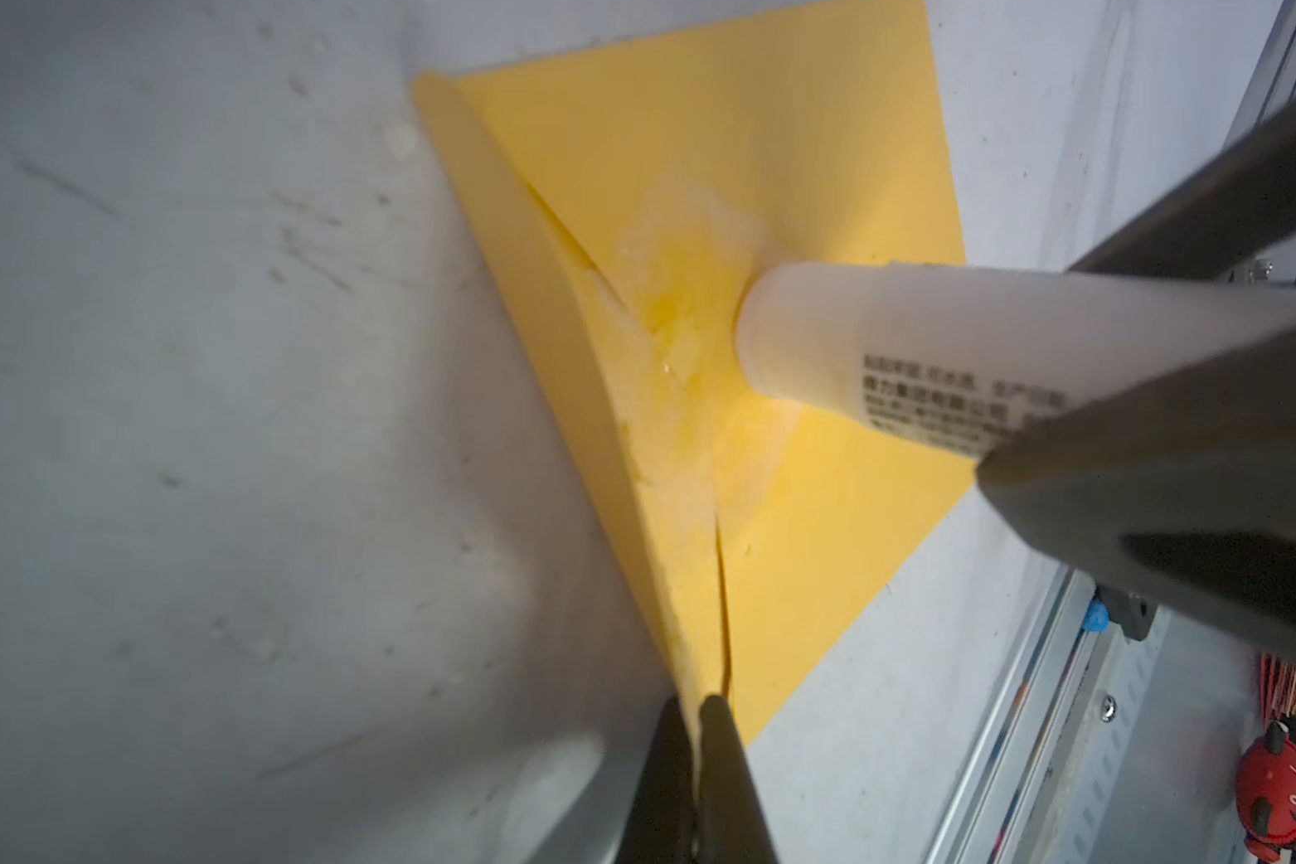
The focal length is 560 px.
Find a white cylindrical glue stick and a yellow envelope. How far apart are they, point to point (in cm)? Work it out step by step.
White cylindrical glue stick: pixel (948, 355), depth ≈ 7.3 cm
Yellow envelope: pixel (660, 165), depth ≈ 8.3 cm
Difference across the image ≈ 4.7 cm
Depth difference = 8.3 − 7.3 = 1.0 cm
Total distance = √(difference across the image² + depth difference²) = √(4.7² + 1.0²) = 4.8 cm
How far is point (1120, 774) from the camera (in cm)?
25.5
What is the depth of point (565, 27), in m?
0.07
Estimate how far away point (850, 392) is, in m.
0.08
